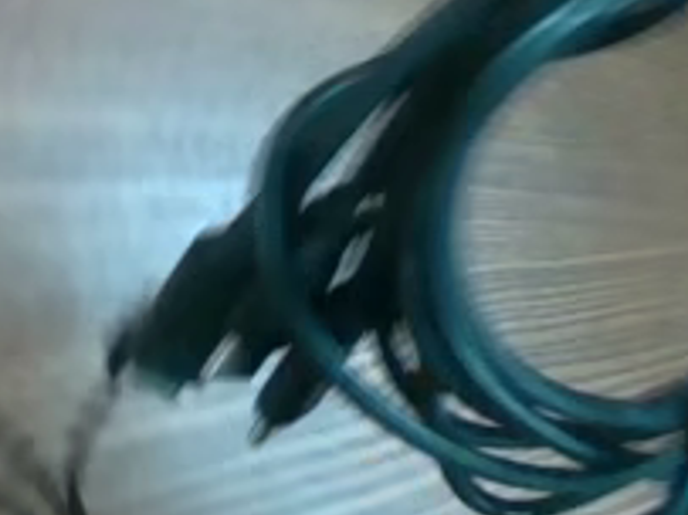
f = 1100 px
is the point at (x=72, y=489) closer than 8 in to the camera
No.
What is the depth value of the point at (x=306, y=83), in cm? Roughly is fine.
About 37 cm.
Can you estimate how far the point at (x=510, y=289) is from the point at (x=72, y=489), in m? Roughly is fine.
About 0.21 m.
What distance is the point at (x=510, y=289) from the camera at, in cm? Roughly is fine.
About 45 cm.
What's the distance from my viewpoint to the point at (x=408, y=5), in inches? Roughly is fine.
About 16 in.
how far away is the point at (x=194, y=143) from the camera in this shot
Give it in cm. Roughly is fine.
About 34 cm.
